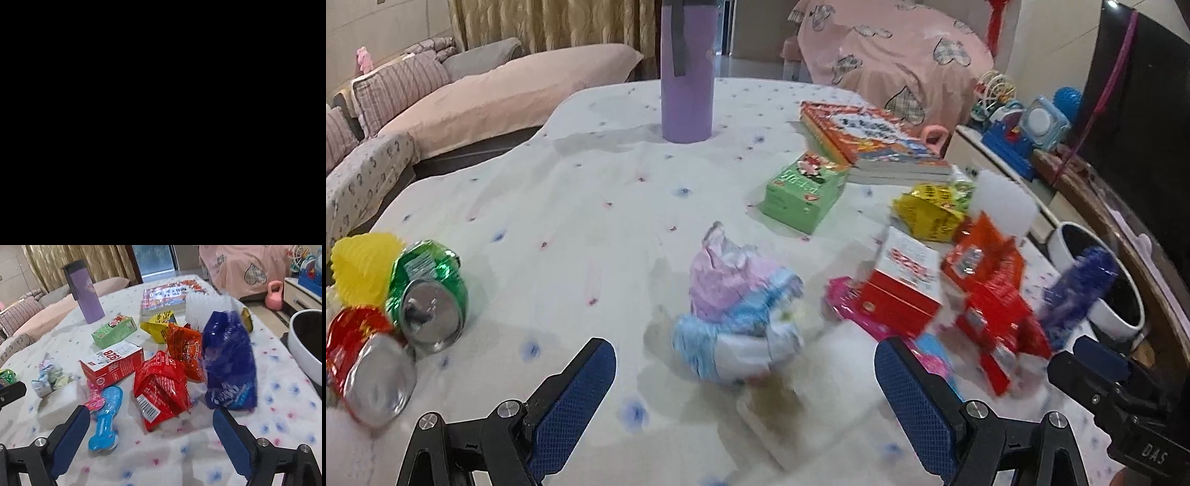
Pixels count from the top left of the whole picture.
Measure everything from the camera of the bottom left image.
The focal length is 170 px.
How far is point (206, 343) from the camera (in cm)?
12.3
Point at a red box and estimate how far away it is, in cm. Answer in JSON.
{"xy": [114, 364], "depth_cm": 22.5}
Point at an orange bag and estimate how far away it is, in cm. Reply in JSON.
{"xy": [185, 348], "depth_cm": 21.6}
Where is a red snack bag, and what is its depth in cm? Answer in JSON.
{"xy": [161, 389], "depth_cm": 16.9}
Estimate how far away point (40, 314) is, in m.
1.755
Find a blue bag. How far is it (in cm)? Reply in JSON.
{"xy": [229, 364], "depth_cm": 12.3}
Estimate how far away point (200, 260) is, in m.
2.072
